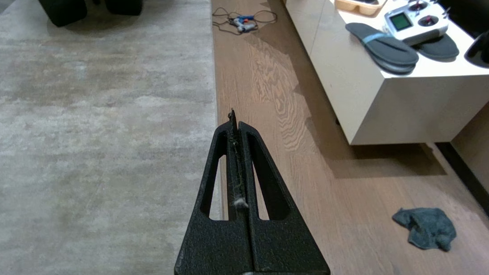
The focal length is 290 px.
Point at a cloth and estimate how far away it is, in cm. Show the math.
Pixel: (425, 228)
Endpoints: (422, 249), (426, 208)
Size in pixels = √((426 − 422)² + (249 − 208)²) = 41 px
True size ≈ 13.1 cm
Distance = focal length × true size / size in pixels = 290 × 13.1 / 41 = 92.7 cm
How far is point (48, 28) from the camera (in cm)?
180.3
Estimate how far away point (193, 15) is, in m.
1.91
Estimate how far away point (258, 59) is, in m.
1.58
